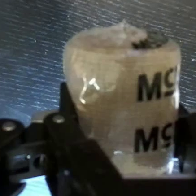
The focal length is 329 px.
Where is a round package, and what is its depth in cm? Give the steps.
Location: (116, 77)
Edge pixels: (70, 96), (179, 100)
Size in the image = √((179 - 70)² + (100 - 96)²) = 109 px
True size ≈ 4.6 cm
Distance from the camera = focal length × true size / size in the image = 329 × 4.6 / 109 = 13.9 cm
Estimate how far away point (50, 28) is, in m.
0.27
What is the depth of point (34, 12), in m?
0.26
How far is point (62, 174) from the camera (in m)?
0.10
